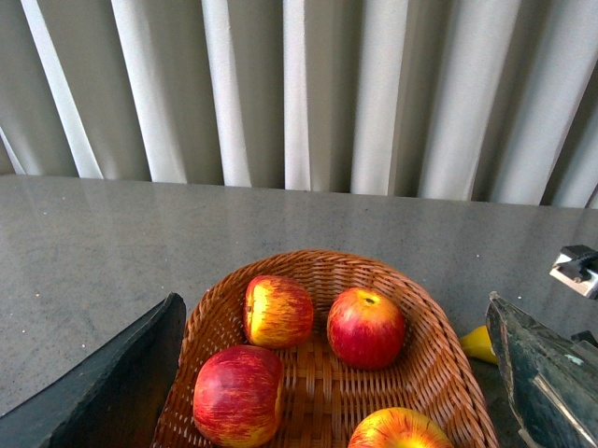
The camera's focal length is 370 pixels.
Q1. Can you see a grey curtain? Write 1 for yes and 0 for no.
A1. 1

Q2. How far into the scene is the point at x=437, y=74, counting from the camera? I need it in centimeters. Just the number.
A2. 60.2

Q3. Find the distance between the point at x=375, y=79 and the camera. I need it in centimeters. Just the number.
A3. 58.7

